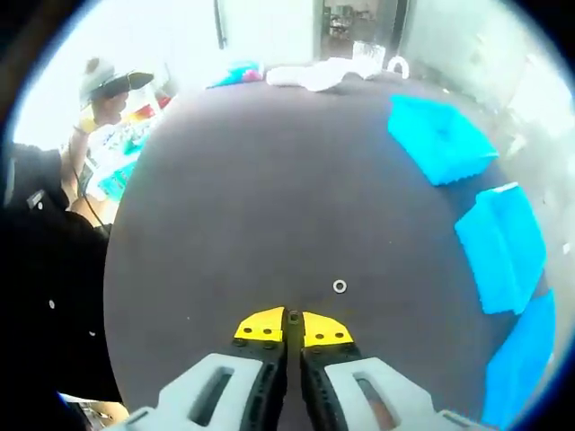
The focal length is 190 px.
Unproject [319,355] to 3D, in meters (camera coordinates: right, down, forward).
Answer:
(0.008, 0.053, 0.061)

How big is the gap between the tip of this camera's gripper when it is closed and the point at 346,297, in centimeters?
2.4

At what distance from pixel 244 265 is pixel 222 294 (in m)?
0.030

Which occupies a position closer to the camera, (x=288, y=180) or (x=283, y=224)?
(x=283, y=224)

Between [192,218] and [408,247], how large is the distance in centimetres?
19.8

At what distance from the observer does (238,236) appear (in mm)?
152

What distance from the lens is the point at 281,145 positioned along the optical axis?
203mm

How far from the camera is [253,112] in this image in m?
0.242

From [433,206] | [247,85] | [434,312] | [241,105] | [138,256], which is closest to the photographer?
[434,312]

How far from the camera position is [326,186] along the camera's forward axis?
17.6cm

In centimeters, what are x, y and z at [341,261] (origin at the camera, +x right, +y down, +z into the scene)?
(3.4, 3.1, 14.2)

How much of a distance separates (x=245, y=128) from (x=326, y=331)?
23.9 centimetres

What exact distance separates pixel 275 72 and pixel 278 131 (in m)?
0.170

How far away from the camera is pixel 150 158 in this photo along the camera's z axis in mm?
207

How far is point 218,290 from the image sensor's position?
13.0 centimetres

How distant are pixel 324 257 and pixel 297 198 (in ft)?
0.189

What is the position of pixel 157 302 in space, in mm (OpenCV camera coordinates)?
(-122, 70, 121)

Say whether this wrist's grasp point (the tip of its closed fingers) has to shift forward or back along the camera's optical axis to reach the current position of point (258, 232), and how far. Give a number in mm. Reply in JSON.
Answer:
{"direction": "forward", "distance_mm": 26}

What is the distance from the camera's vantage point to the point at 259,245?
0.486ft

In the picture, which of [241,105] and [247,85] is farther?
[247,85]

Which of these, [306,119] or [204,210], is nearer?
[204,210]

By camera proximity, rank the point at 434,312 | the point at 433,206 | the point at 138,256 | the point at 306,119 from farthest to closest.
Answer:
the point at 306,119, the point at 433,206, the point at 138,256, the point at 434,312

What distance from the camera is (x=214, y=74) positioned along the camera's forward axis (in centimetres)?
28.6

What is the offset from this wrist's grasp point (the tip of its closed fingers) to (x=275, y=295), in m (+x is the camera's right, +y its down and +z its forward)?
(-0.028, -0.001, 0.002)

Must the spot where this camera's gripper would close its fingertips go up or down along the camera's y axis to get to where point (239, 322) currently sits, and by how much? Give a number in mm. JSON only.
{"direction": "down", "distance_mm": 18}

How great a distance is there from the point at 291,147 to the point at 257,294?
154 mm

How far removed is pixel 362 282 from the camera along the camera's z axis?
5.27 inches
